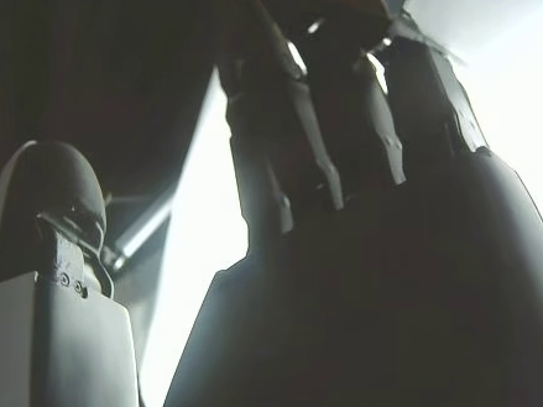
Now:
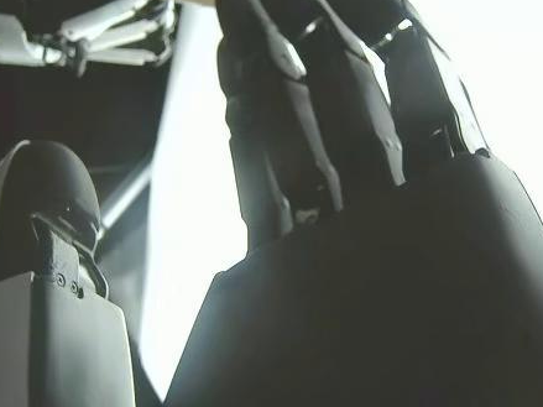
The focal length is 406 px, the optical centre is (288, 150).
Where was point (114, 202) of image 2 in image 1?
[135, 231]
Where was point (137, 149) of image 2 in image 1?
[159, 181]
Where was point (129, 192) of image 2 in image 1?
[149, 223]
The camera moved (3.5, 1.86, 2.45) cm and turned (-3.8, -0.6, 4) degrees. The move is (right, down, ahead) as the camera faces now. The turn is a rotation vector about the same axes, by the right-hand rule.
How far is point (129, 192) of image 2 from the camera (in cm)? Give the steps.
Same point in image 1: (149, 223)
Lens distortion: small
Corrected for the turn = (149, 223) rotated by (3.8, 0.6, -4) degrees = (160, 205)
Shift in x = 160 - 129 = 31 px
Pixels from centre = 160 - 288 = -128 px
Depth = (focal length × move right - pixels from centre × move ahead) / shift = (406 × 3.5 - (-128) × 2.45) / 31 = (1421 - (-313.6)) / 31 = 1734.6 / 31 = 56.0 cm
